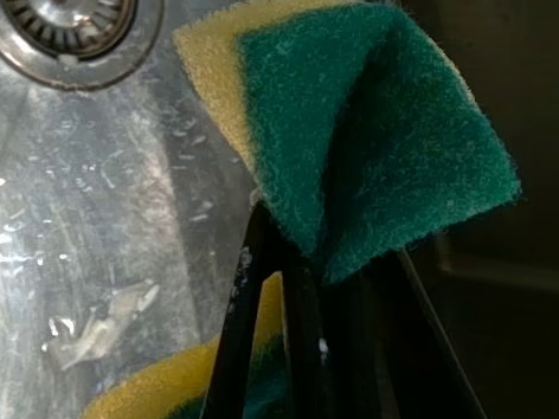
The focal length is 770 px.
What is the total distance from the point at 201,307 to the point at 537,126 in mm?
256

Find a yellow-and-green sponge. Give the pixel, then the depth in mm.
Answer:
(366, 117), 114 mm

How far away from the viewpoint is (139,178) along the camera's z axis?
467 mm

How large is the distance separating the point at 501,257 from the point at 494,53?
15.1 centimetres

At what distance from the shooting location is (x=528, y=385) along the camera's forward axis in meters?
0.439

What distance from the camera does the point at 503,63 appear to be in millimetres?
536

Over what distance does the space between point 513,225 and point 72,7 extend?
0.339 metres

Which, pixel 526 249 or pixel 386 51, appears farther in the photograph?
pixel 526 249

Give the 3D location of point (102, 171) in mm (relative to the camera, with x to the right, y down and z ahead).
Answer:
(-105, -22, 453)

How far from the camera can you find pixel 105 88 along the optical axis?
1.496 ft

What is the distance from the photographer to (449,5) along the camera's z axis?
554 millimetres

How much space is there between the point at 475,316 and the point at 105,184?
266mm

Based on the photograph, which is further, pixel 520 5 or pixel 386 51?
pixel 520 5

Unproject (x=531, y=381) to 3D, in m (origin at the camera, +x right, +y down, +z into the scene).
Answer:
(0.144, 0.099, 0.441)

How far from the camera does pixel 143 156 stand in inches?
18.50

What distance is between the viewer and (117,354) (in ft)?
1.493

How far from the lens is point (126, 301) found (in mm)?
459
